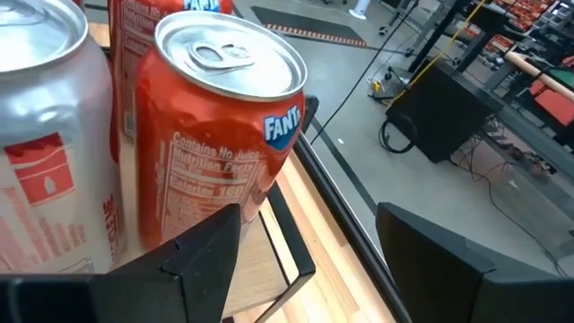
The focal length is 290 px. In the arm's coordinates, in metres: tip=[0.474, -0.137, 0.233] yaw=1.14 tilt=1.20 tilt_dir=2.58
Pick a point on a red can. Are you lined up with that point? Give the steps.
Red can: at (136, 14)
Where the gripper would land, going straight down: (249, 303)
Offset right in the picture ≈ -0.093 m
Offset up in the picture ≈ 0.082 m
Picture right, in the arm's axes = (cos(yaw), sin(yaw)) = (cos(1.14), sin(1.14)) = (0.418, 0.909)
Picture up, in the arm's axes = (-sin(yaw), cos(yaw)) = (-0.909, 0.418)
Move = offset right * picture right + offset up * picture up = -0.093 * (0.418, 0.909) + 0.082 * (-0.909, 0.418) = (-0.113, -0.050) m
Target = tip + move = (0.474, -0.137) + (-0.113, -0.050) = (0.361, -0.187) m
Length of the move = sqrt((-0.113)^2 + (-0.050)^2) = 0.124 m
Lined up (within 0.02 m)? 0.124 >= 0.02, so no
